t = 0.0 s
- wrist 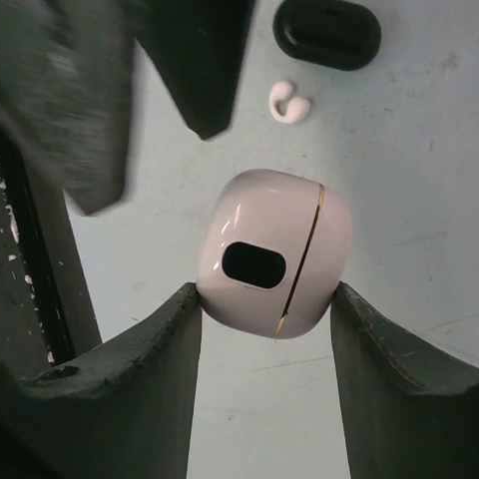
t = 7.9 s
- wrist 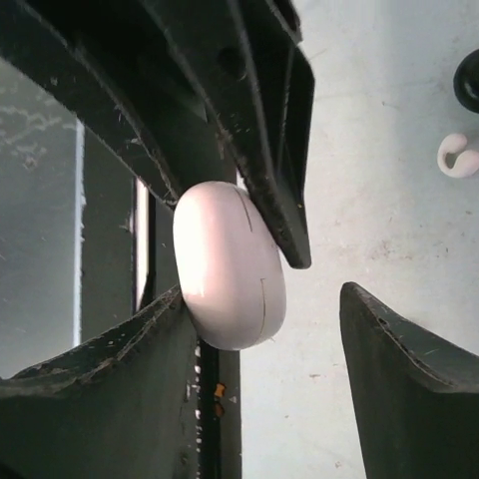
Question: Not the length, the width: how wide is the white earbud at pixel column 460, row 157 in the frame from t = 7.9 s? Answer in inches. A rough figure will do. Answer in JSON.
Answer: {"answer_in": 1}

